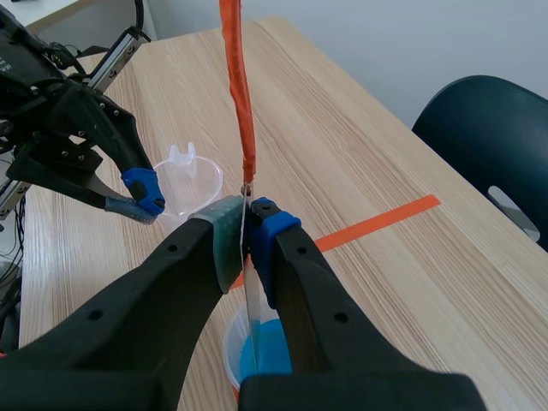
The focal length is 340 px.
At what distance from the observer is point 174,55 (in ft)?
2.45

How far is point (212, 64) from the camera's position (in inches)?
28.14

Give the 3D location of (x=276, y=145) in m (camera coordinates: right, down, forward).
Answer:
(-0.004, -0.095, 0.545)

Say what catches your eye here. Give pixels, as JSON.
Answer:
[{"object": "orange-red strip", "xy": [238, 94]}]

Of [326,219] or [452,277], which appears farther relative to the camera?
[326,219]

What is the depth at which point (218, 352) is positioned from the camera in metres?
0.35

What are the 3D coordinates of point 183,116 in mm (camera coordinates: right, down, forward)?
(-173, -157, 603)

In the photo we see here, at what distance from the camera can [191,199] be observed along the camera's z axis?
441 millimetres

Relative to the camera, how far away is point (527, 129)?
1.575 feet

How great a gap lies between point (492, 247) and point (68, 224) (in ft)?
1.83

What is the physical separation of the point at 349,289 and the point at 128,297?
1.130 feet

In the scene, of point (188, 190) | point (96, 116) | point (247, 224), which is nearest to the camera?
point (247, 224)

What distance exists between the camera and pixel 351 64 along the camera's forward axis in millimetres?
1021

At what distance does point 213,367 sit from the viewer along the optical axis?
1.106 feet

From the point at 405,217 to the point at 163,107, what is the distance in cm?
46.7

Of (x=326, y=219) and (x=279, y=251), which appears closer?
(x=279, y=251)

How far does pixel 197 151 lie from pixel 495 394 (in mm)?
488

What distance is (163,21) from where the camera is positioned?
4.181ft
